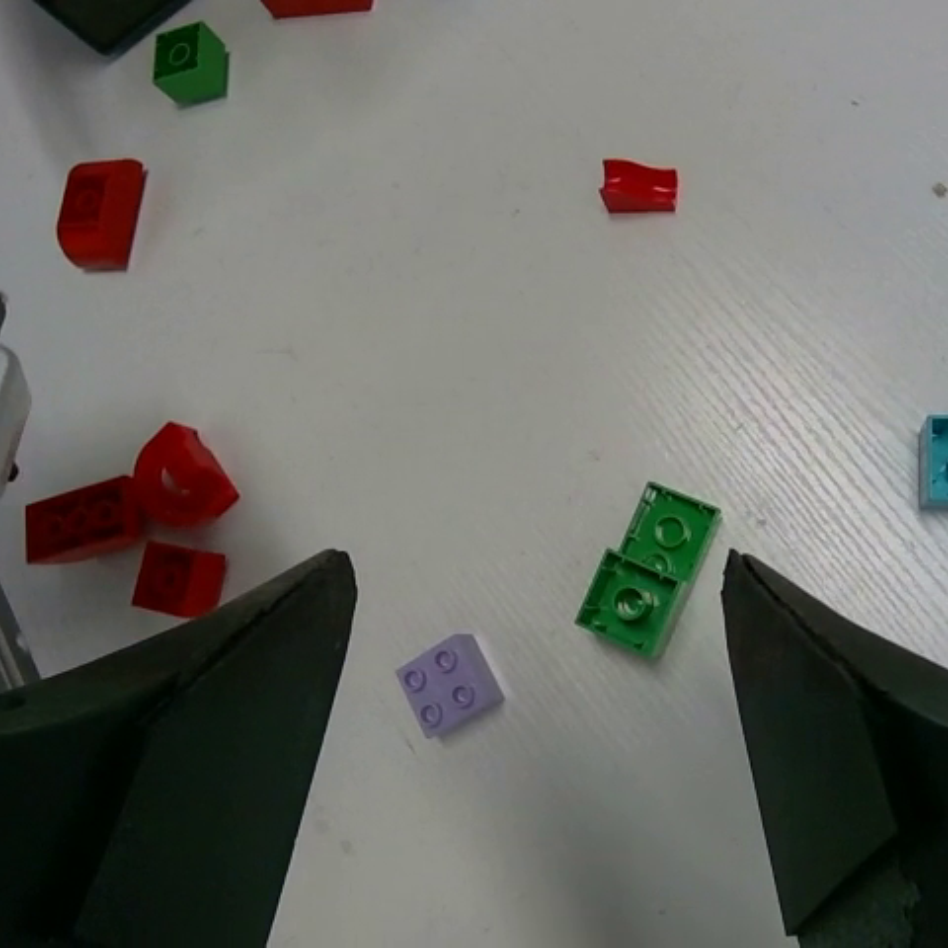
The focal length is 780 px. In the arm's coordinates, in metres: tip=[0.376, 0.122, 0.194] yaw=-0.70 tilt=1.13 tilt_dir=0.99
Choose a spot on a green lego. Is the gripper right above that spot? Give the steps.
Green lego: at (642, 573)
Where the gripper would land: (654, 618)
Gap right in the picture ≈ -0.005 m
Gap up in the picture ≈ 0.017 m
Picture right, in the arm's axes = (cos(yaw), sin(yaw)) = (cos(-0.70), sin(-0.70)) = (0.765, -0.644)
Picture up, in the arm's axes = (-sin(yaw), cos(yaw)) = (0.644, 0.765)
Move = gap right × picture right + gap up × picture up = -0.005 × (0.765, -0.644) + 0.017 × (0.644, 0.765) = (0.007, 0.016) m
New position = tip + move = (0.376, 0.122) + (0.007, 0.016) = (0.383, 0.138) m
Length of the move = √(0.007² + 0.016²) = 0.017 m
Lined up (within 0.02 m)? 0.017 < 0.02, so yes
